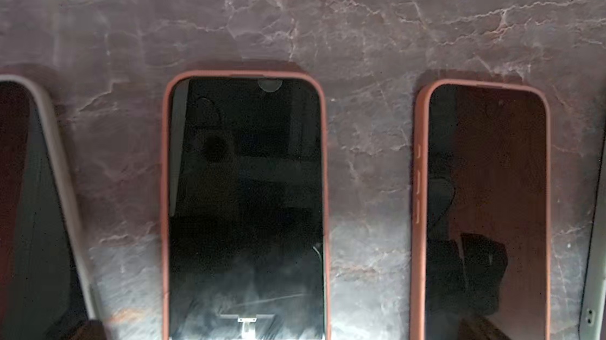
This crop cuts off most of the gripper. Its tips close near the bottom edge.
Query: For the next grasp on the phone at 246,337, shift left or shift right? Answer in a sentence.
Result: From the hand's current position, the phone at 246,337 is to the left.
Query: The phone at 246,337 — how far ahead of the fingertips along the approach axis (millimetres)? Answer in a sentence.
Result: To be level with the phone at 246,337, the gripper must still advance 44 mm.
